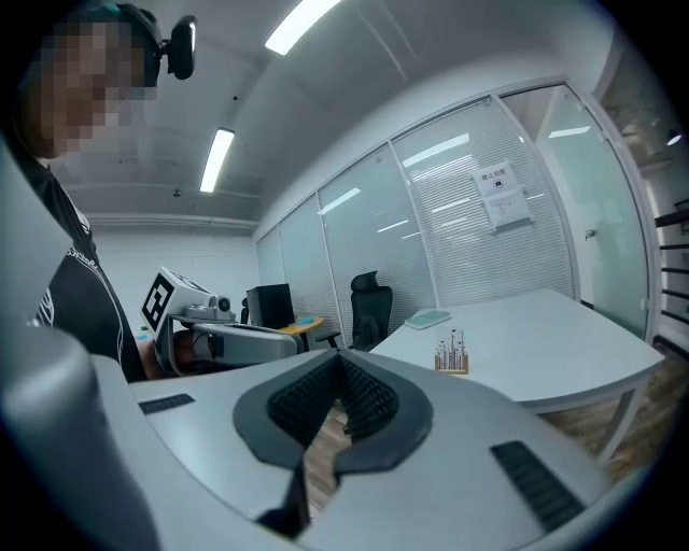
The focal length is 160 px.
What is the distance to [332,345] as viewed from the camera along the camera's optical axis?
4.784 ft

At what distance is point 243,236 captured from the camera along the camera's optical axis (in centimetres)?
345.1

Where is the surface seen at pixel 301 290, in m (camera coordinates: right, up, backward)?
(-0.619, -0.283, -2.422)

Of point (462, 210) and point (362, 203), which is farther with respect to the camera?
point (362, 203)

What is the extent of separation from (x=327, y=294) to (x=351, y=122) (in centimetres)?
225.6

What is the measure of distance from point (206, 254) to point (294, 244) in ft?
6.804

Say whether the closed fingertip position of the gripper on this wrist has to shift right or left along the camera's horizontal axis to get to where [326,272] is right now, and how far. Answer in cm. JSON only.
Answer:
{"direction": "left", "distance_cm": 19.5}

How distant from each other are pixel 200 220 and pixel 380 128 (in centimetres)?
323.3

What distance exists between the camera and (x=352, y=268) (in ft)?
5.855

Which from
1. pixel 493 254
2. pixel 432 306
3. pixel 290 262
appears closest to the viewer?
pixel 493 254

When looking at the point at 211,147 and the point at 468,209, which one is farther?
the point at 211,147

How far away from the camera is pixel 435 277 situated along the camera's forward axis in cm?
122.6

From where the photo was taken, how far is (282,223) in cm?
269.6

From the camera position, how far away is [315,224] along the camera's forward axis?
213.1cm

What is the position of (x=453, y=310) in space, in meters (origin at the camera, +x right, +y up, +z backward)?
(0.784, -0.276, -1.002)

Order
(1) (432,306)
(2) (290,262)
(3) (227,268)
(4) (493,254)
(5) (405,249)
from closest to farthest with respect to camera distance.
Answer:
(4) (493,254)
(1) (432,306)
(5) (405,249)
(2) (290,262)
(3) (227,268)

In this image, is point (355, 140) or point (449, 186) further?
point (355, 140)

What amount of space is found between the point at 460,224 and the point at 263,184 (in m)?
3.771

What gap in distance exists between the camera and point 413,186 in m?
1.289

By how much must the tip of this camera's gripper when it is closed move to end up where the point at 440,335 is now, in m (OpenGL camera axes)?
(0.318, -0.149, -0.344)

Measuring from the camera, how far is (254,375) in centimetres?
7.0

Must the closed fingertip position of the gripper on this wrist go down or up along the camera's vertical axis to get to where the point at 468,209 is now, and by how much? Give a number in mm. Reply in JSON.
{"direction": "up", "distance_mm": 530}

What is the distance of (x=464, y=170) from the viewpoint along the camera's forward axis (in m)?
0.995

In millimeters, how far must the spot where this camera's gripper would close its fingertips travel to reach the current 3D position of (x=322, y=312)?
2115

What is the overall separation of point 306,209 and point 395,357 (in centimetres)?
220.5

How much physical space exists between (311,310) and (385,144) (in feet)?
7.421

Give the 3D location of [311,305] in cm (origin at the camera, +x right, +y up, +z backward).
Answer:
(-44.5, -48.3, -228.4)
